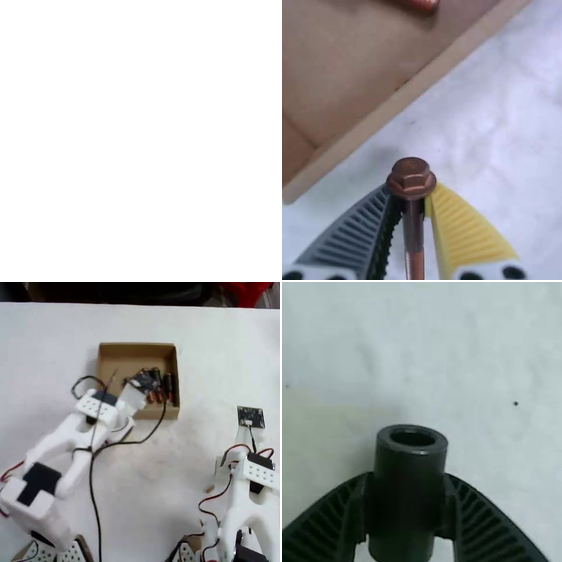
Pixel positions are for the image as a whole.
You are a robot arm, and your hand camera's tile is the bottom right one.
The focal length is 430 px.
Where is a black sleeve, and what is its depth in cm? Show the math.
Position in the image: (408, 483)
Edges: (371, 495), (444, 499)
Size in the image = sqrt((444 - 371)**2 + (499 - 495)**2) = 73 px
Actual size ~ 2.0 cm
Depth = focal length * actual size / size in the image = 430 * 2.0 / 73 = 11.8 cm
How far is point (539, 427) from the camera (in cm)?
12.9
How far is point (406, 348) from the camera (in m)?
0.12
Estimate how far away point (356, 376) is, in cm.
12.5
